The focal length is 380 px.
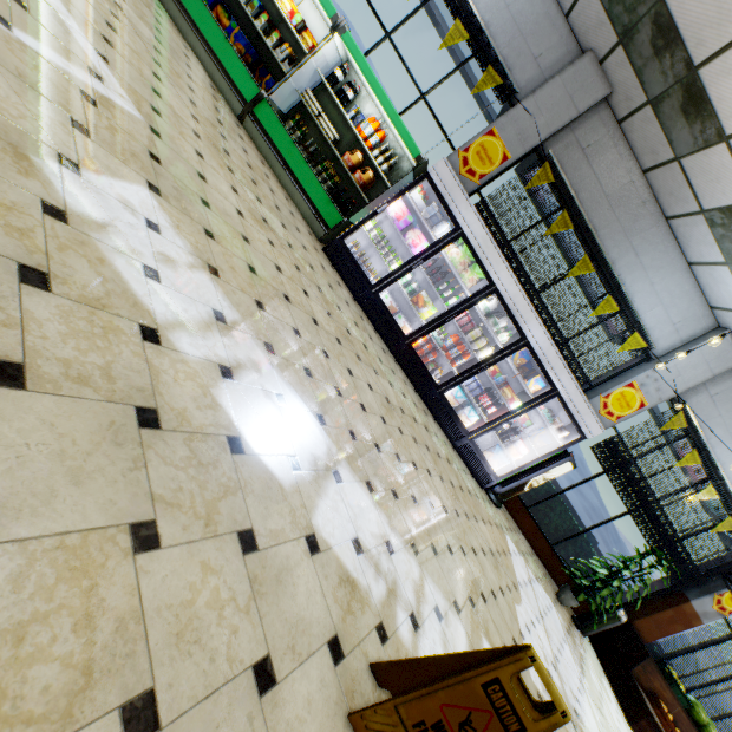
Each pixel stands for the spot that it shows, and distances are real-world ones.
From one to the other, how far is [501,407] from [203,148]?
5933mm

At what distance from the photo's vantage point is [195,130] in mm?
3845

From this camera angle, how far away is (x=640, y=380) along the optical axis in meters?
6.92

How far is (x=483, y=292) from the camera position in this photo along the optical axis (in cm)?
601

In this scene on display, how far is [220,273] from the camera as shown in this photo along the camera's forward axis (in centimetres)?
260

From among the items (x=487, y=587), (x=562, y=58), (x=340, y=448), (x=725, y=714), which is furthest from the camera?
(x=725, y=714)

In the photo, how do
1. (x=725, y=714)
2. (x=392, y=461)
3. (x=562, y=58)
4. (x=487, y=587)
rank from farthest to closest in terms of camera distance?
(x=725, y=714), (x=562, y=58), (x=487, y=587), (x=392, y=461)

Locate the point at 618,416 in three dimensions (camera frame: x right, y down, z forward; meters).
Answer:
(4.77, 0.95, 7.14)

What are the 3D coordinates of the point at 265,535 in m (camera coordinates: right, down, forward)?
(-0.44, 0.73, 1.63)

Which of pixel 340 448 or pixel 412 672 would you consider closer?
pixel 412 672

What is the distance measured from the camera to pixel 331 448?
2614 millimetres

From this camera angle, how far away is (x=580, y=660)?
20.3ft

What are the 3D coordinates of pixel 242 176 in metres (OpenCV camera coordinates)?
(-1.44, -2.22, 4.44)

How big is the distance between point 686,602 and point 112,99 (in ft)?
40.0

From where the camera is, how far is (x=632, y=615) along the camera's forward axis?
8332 millimetres

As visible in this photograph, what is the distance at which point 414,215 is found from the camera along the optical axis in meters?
6.47

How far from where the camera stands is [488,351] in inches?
250

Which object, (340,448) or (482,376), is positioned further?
(482,376)

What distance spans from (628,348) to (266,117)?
23.8 feet

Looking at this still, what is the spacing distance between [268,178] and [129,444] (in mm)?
5289

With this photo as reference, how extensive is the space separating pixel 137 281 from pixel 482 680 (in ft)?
7.36

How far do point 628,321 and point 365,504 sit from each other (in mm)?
6806

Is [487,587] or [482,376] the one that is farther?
[482,376]
